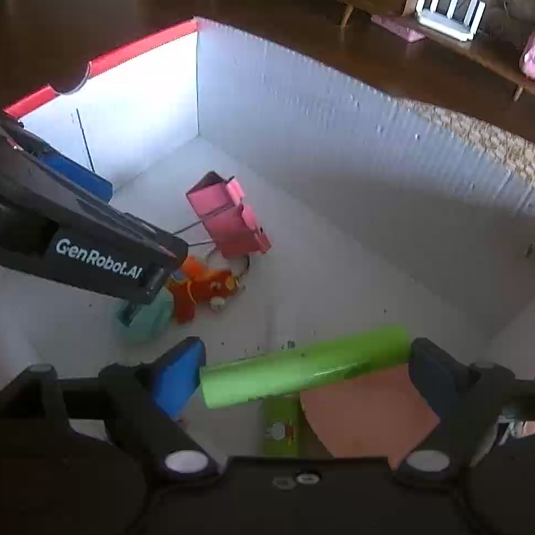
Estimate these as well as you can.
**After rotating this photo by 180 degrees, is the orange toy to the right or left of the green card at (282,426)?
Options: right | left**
right

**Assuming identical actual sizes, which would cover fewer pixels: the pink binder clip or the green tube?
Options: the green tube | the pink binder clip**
the pink binder clip

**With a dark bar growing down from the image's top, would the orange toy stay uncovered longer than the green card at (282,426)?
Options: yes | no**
no

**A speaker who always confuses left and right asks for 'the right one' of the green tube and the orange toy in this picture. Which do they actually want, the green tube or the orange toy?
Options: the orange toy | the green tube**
the orange toy

